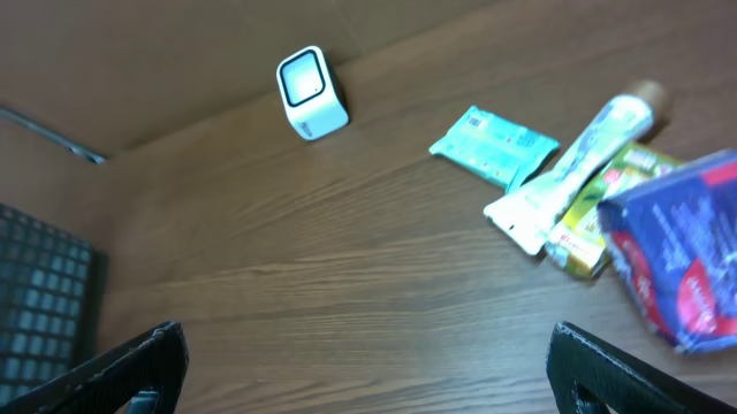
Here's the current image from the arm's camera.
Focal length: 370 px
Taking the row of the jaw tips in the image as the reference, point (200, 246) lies above it.
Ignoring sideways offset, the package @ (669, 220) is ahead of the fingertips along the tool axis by 18.7 cm.
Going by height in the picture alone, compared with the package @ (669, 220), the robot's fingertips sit lower.
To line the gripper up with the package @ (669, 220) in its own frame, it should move 23.6 cm right and 5.9 cm down.
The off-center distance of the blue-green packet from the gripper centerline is 15.0 cm right.
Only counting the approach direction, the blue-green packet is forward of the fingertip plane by 38.5 cm.
